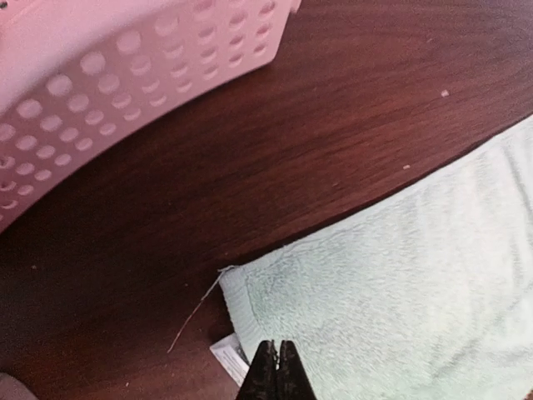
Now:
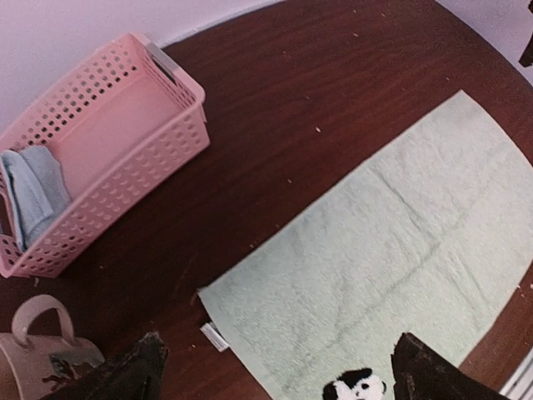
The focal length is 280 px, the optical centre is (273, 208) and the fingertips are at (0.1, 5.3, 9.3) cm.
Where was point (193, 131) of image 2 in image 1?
[266, 20]
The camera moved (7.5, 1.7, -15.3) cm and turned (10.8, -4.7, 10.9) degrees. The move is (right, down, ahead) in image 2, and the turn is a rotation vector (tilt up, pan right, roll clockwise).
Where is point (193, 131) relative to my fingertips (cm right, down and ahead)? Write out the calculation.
Match in image 1: (266, 20)
Lens distortion: large, but it has little effect on this depth
With the camera's turn undone = (266, 20) rotated by (-10.8, 4.7, -10.9) degrees = (261, 91)
Shift in x = 261 − 193 = 68 px
Pixels from centre = 261 − 273 = -12 px
Depth = (focal length × move right − pixels from centre × move ahead) / shift = (280 × 7.5 − (-12) × (-15.3)) / 68 = (2100 − 183.6) / 68 = 1916.4 / 68 = 28.2 cm
Right of the camera ≈ -8.5 cm
Down from the camera ≈ -8.2 cm
Offset = (right, down, depth) − fingertips = (-8.5, -8.2, 28.2) − (0.1, 5.3, 9.3) = (-8.6, -13.5, 18.9) cm
Would closing now pinch that exact spot? no
